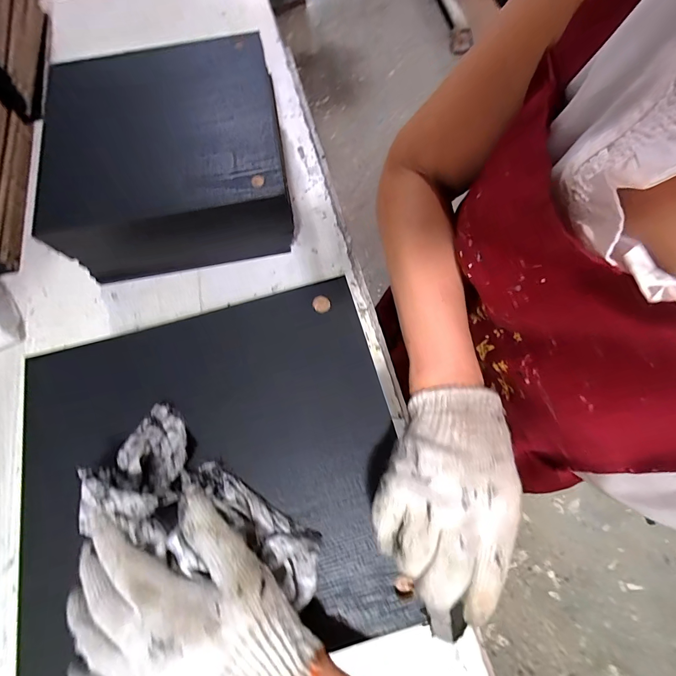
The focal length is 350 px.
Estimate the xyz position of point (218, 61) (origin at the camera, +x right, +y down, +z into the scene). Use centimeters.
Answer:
(-15.2, -35.3, 45.1)

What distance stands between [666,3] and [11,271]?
0.734 meters

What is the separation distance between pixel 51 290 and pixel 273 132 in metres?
0.400

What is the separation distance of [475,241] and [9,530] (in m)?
0.599

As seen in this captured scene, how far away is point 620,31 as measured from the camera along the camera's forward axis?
151mm

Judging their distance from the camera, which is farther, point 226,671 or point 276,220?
point 276,220

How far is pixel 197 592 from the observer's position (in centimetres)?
21.0

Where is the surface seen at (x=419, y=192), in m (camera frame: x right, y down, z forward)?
(0.070, -0.125, 0.303)

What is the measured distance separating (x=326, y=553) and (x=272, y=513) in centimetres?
4.7

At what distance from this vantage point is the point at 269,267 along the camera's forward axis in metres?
0.514

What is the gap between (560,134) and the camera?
0.595 feet

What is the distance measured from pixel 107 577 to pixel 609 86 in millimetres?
375

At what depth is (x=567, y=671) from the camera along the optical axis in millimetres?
1034

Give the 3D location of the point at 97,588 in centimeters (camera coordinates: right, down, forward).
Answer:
(-14.9, 15.5, 21.9)

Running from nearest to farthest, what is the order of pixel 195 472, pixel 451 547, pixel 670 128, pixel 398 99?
1. pixel 670 128
2. pixel 451 547
3. pixel 195 472
4. pixel 398 99

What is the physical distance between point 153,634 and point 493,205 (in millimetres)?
322

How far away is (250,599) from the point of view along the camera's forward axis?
0.208 m

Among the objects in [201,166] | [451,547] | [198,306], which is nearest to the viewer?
[451,547]

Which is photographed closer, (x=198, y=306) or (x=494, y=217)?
(x=494, y=217)

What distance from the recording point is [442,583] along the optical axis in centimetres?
19.4

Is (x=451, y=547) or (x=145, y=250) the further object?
(x=145, y=250)

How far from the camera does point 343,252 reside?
1.694 feet

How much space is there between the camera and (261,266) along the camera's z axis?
0.515 m
